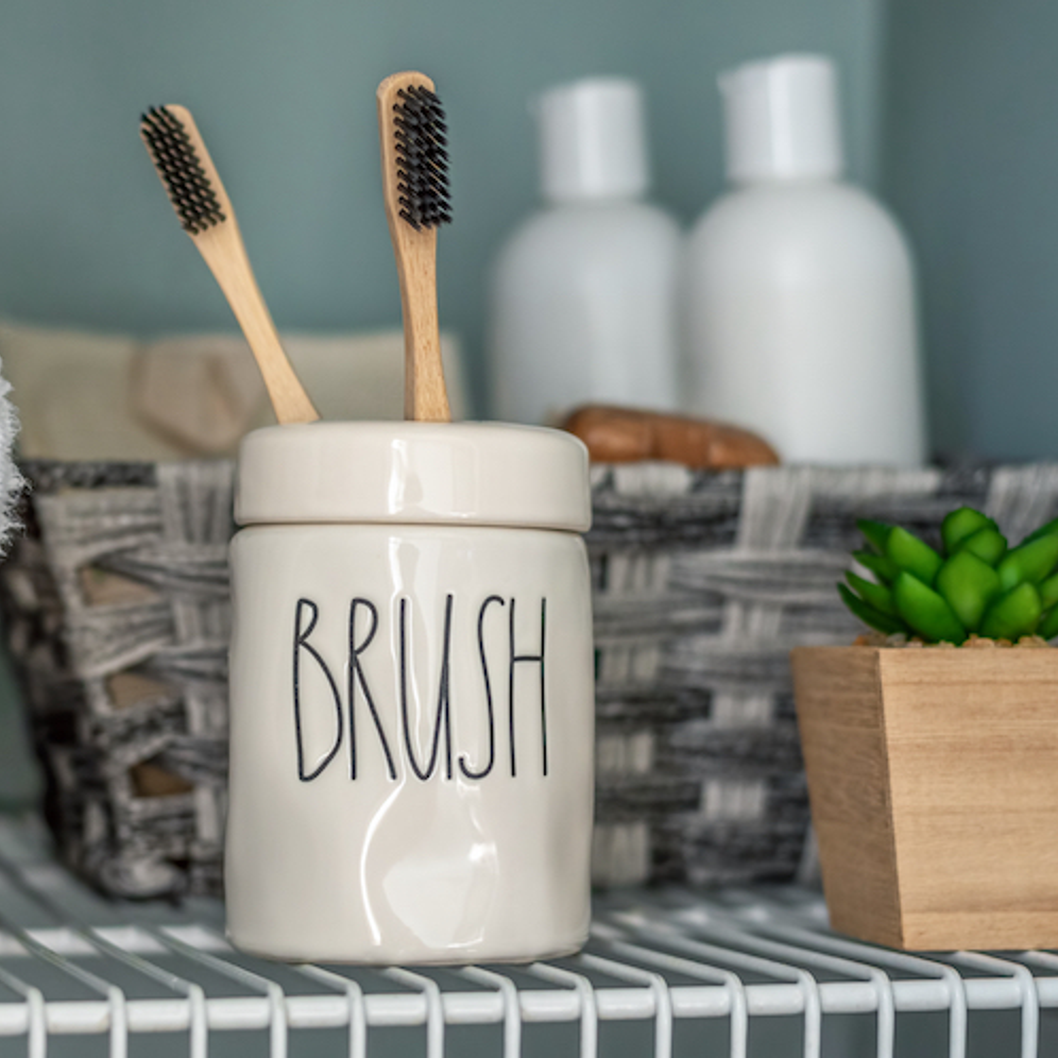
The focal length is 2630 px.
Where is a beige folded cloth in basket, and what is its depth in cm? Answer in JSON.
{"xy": [185, 387], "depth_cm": 78.9}
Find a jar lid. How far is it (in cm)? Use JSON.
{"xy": [415, 472], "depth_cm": 57.1}
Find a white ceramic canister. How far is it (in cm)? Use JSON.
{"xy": [408, 695], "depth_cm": 57.4}
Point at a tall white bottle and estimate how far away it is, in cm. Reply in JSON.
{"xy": [801, 285], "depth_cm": 73.6}
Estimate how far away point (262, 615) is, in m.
0.587
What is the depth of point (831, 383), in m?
0.735
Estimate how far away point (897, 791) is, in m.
0.595
